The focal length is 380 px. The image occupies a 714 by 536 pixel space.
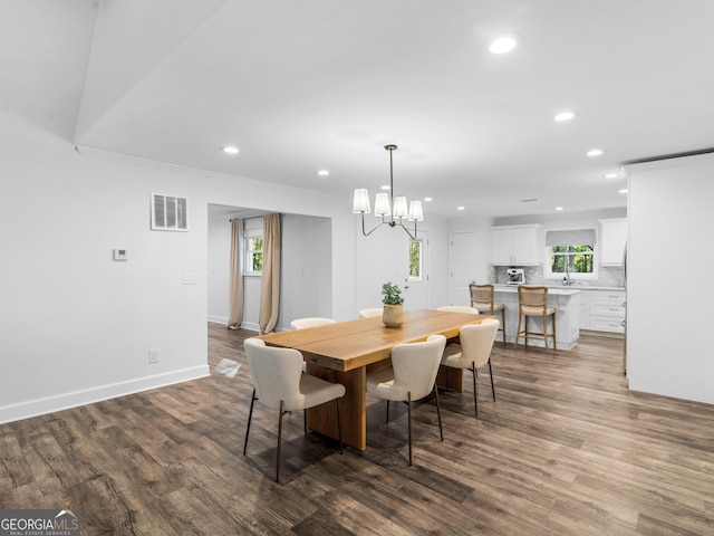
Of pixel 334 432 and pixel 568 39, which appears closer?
pixel 568 39

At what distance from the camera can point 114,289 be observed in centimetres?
379

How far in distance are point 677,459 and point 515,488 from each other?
1272 mm

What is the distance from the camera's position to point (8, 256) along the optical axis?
3.20m

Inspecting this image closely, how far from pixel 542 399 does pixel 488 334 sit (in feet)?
3.52

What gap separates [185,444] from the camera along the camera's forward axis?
2797 millimetres

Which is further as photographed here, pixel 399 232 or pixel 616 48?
pixel 399 232

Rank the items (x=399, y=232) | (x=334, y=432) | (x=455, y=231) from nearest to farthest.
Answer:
1. (x=334, y=432)
2. (x=399, y=232)
3. (x=455, y=231)

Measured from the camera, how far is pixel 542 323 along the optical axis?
6051 millimetres

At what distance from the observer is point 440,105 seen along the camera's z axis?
255cm

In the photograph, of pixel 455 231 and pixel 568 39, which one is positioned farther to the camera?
pixel 455 231

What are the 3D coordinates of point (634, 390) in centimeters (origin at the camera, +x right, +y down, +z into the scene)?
(289, 127, 400)

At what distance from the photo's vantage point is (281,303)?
278 inches

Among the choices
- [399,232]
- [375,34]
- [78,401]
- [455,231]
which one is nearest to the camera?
[375,34]

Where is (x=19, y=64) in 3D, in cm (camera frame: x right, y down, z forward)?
(-244, -147, 277)

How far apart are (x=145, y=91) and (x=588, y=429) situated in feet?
13.1

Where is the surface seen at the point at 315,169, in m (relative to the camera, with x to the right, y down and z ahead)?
(-0.47, -1.10, 4.28)

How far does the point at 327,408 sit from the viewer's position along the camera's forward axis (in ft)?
9.62

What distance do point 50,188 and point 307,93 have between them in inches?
104

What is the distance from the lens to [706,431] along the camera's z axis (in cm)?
304

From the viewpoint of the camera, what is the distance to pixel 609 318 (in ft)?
23.1

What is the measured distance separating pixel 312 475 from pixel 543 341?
4.82 meters

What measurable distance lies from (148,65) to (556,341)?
6091 millimetres
